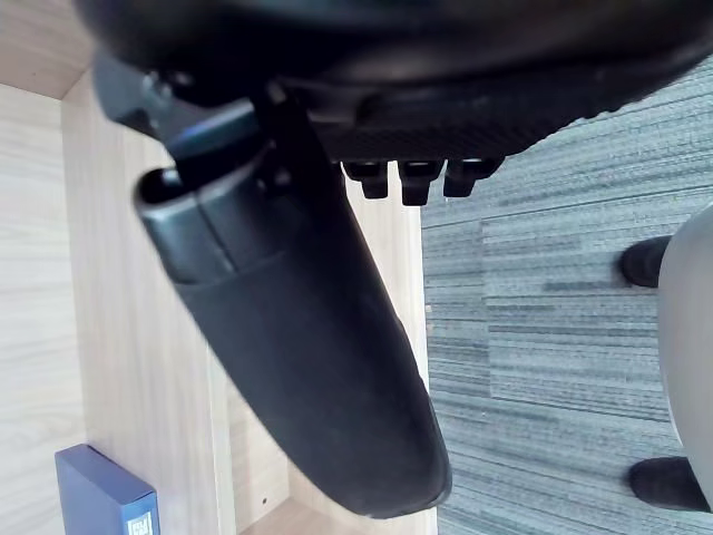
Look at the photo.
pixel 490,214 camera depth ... 59 cm
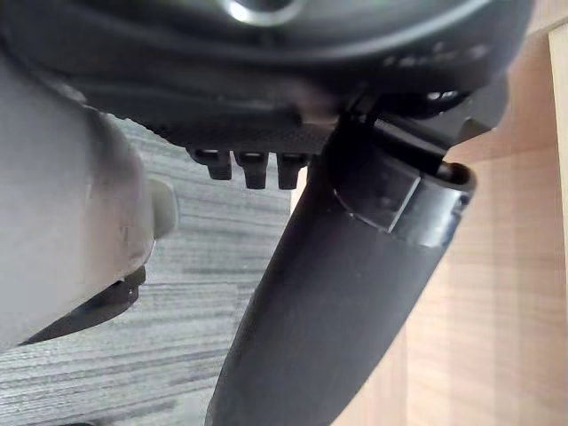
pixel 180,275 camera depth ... 46 cm
